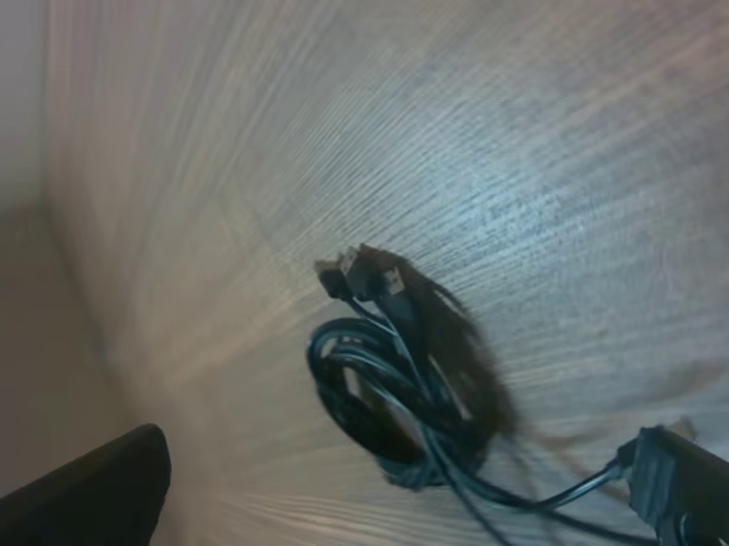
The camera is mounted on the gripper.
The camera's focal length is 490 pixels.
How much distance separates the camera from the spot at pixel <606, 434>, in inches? 6.3 inches
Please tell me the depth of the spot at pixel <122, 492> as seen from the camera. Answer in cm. 8.3 centimetres
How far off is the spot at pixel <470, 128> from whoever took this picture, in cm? 16.7 centimetres
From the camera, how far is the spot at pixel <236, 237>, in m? 0.329 metres
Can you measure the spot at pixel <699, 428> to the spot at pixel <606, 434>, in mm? 30 millimetres
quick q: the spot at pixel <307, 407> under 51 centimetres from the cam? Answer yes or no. yes
